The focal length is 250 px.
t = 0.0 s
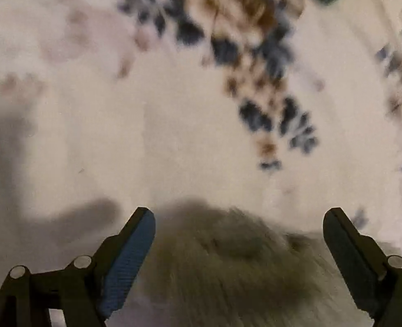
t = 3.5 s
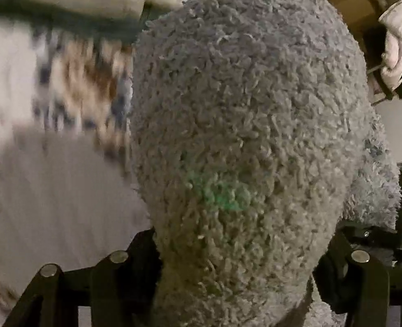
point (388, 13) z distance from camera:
47 inches
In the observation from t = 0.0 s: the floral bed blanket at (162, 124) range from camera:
6 inches
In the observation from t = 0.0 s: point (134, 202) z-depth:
6 inches
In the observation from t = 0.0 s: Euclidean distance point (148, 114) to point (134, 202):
2 inches
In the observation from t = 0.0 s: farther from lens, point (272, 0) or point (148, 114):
point (272, 0)
